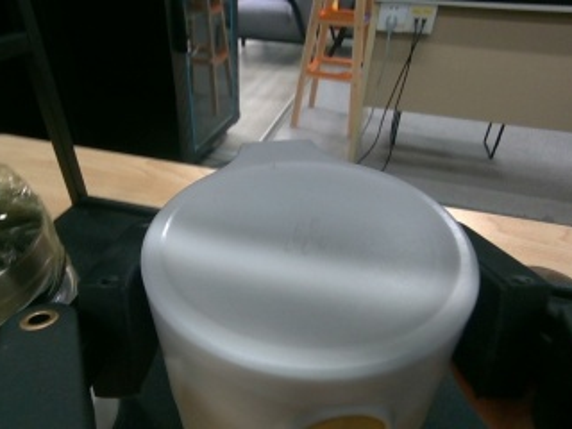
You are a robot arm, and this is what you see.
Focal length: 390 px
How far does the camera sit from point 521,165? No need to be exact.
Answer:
1.9 metres
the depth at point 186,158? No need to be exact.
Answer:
1.4 metres
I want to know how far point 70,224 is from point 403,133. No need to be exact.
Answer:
2.0 metres
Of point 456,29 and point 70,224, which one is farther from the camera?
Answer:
Point 456,29
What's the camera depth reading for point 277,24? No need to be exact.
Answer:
2.8 metres
